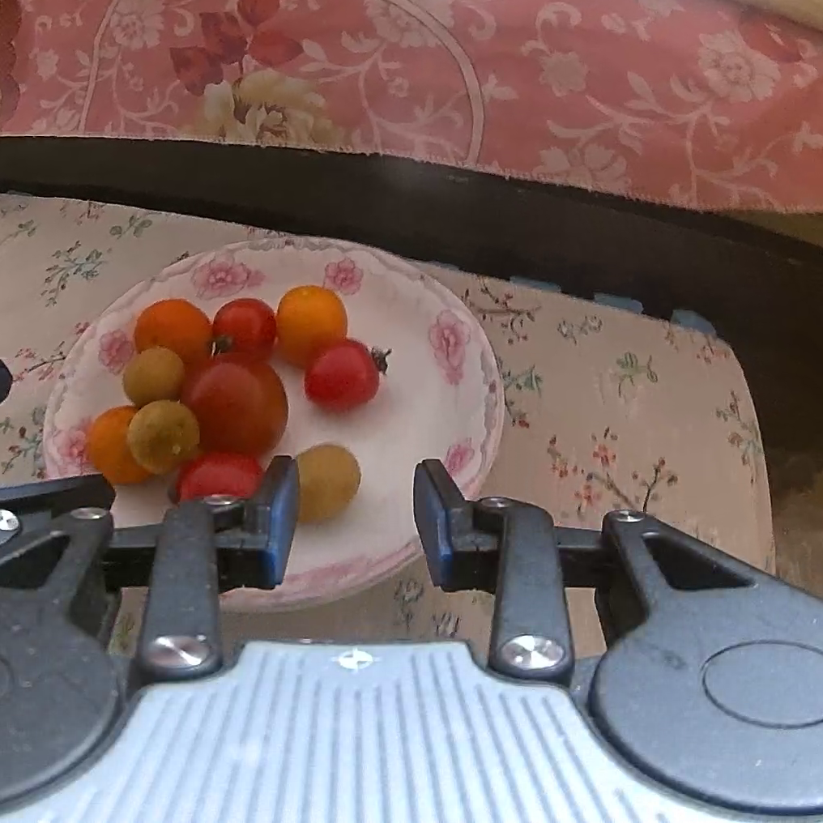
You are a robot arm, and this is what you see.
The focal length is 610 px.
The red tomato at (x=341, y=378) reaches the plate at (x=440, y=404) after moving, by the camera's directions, 4 centimeters right, 1 centimeter down and 0 centimeters forward.
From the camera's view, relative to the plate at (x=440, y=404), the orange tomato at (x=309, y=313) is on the left.
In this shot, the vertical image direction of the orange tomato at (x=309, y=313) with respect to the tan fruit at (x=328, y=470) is up.
